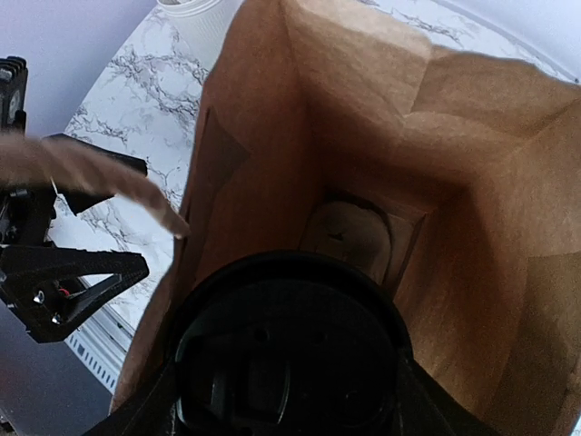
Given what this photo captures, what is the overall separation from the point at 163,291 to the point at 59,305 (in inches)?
3.95

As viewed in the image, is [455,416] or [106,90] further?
[106,90]

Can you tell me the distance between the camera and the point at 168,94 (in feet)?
1.527

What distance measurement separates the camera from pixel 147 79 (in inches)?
19.02

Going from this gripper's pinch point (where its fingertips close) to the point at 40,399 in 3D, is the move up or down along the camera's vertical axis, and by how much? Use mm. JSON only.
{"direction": "down", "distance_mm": 314}

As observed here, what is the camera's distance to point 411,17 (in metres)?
0.413

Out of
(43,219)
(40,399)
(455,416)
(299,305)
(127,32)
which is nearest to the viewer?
(455,416)

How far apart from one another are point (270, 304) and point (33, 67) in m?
0.643

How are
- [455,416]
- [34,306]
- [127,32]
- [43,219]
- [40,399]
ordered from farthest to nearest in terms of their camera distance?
1. [127,32]
2. [40,399]
3. [43,219]
4. [34,306]
5. [455,416]

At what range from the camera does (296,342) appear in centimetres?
7.9

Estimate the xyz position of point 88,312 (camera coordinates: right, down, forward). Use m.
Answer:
(-0.110, 0.055, 0.147)

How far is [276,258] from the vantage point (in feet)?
0.296

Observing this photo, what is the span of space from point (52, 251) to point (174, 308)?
84 millimetres

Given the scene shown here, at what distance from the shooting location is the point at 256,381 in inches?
2.96

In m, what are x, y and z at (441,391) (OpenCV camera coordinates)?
(0.038, 0.042, 0.060)

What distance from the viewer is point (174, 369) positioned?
0.248 feet

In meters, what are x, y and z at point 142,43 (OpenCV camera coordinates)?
(-0.275, -0.338, 0.509)

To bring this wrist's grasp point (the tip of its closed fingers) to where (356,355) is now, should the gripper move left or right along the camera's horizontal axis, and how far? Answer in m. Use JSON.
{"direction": "right", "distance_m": 0.018}

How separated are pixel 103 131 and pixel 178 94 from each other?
0.160m

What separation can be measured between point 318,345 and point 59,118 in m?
0.696

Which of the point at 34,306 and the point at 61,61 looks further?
the point at 61,61

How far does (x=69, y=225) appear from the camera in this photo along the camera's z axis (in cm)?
46.0

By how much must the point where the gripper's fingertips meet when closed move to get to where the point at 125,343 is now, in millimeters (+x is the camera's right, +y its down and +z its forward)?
(-236, 140, 308)

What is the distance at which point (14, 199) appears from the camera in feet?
0.471

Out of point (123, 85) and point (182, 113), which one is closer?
point (182, 113)

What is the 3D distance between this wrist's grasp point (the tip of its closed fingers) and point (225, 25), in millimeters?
414

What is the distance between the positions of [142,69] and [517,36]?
676mm
